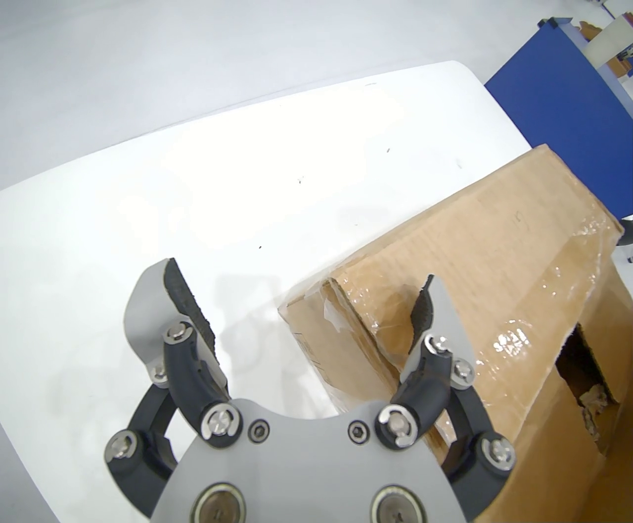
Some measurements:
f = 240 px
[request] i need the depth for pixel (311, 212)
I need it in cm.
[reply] Approximately 31.6 centimeters
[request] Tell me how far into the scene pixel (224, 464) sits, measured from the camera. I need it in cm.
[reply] Approximately 5.1 centimeters
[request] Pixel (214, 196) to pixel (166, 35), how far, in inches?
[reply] Approximately 60.2 inches
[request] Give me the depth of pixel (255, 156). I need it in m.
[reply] Approximately 0.316 meters
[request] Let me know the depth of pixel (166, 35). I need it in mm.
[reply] Approximately 1134 millimeters
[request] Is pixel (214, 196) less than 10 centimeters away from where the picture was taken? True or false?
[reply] False
